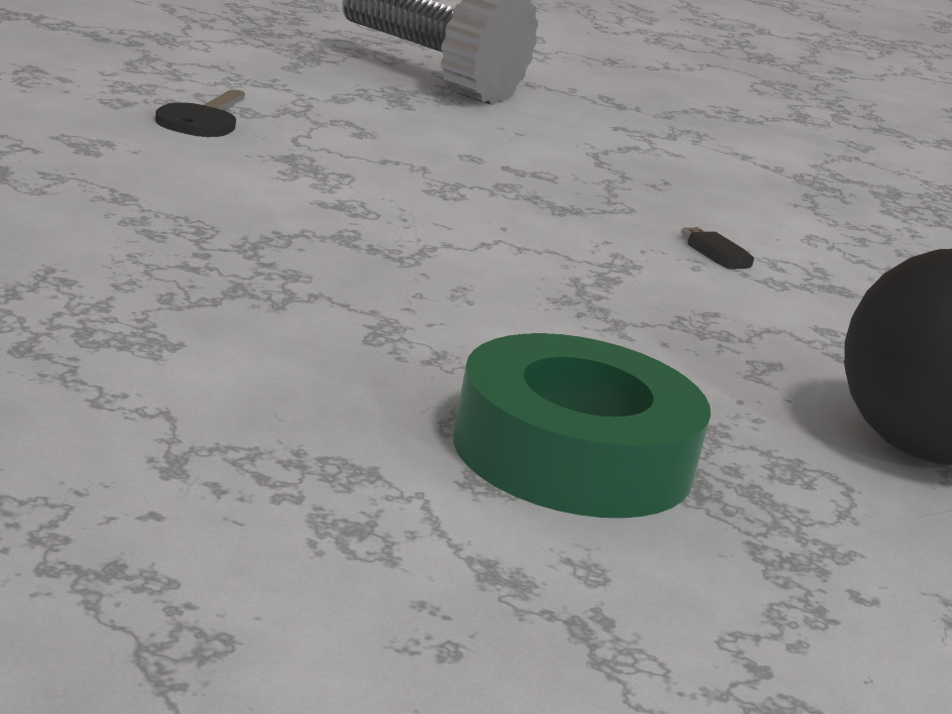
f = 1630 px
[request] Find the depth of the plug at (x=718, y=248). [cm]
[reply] 55 centimeters.
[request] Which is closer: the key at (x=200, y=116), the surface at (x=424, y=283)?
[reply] The surface at (x=424, y=283).
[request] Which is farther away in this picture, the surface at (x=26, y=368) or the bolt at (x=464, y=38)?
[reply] The bolt at (x=464, y=38).
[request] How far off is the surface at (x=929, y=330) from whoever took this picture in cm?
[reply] 41 centimeters.
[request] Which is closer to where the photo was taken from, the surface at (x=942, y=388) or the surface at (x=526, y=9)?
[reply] The surface at (x=942, y=388).
